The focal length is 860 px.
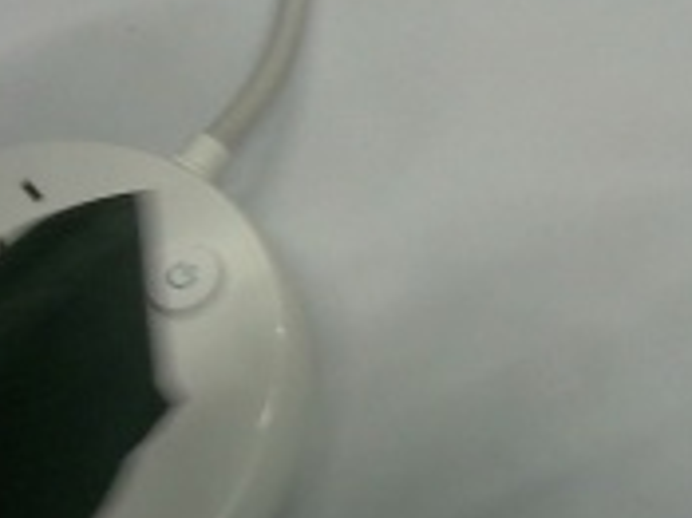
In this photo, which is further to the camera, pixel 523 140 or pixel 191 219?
pixel 523 140

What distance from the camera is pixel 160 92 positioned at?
0.821 ft

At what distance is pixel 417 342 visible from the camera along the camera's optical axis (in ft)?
0.667

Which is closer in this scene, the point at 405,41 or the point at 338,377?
the point at 338,377

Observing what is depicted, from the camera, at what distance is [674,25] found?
0.805ft

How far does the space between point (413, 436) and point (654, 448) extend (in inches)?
2.08

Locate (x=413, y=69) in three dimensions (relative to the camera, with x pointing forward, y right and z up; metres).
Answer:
(0.247, 0.020, 0.055)

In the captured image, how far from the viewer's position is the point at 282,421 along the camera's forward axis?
0.173 metres

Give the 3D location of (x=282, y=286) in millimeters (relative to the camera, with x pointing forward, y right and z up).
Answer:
(188, -13, -6)

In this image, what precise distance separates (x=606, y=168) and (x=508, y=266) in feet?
0.134

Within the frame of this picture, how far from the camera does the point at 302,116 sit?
0.242m

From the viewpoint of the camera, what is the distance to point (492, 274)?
210 mm

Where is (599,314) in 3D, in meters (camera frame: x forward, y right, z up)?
(0.201, 0.061, -0.013)

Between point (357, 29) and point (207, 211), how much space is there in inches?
3.66

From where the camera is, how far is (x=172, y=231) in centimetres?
19.0

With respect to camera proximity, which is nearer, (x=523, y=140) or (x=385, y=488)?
(x=385, y=488)

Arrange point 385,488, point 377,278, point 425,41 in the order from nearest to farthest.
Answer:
point 385,488 < point 377,278 < point 425,41

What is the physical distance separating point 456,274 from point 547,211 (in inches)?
1.18

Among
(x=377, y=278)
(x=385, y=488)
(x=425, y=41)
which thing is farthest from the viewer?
(x=425, y=41)

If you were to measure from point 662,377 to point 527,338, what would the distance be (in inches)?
1.26

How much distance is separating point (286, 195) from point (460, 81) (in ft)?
0.199

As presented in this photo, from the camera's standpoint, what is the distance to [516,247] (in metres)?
0.213

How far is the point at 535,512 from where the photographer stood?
0.180 m
